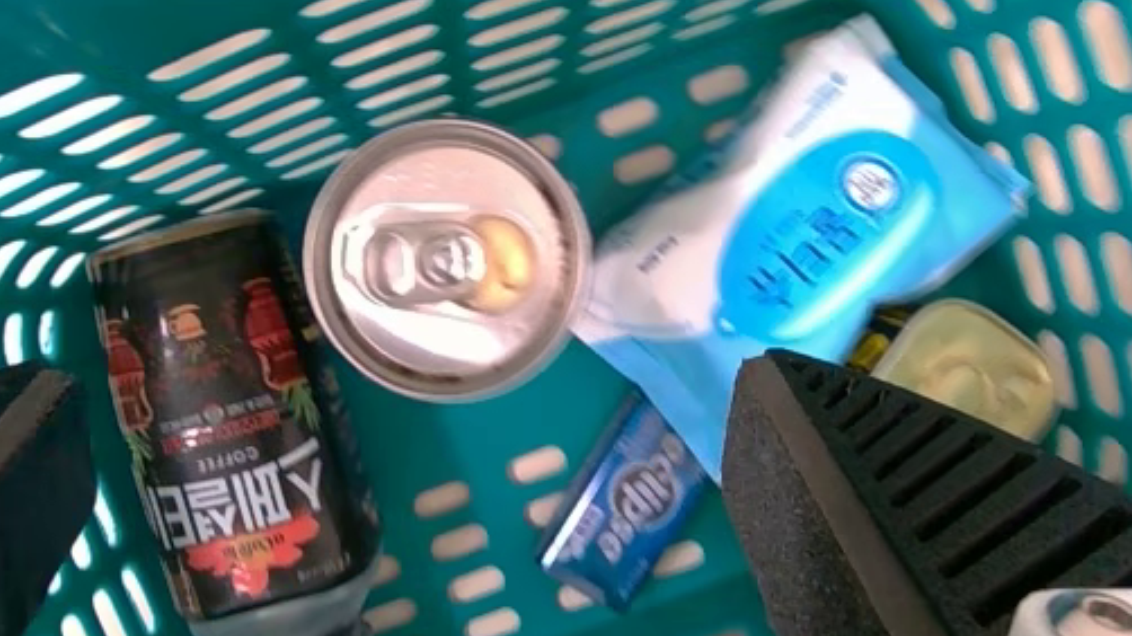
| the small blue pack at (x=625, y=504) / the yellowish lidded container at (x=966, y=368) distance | 11.9cm |
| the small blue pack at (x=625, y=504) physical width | 3.7cm |
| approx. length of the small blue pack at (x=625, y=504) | 6.5cm |
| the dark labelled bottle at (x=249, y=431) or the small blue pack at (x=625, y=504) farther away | the small blue pack |
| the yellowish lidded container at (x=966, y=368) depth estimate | 28.1cm |
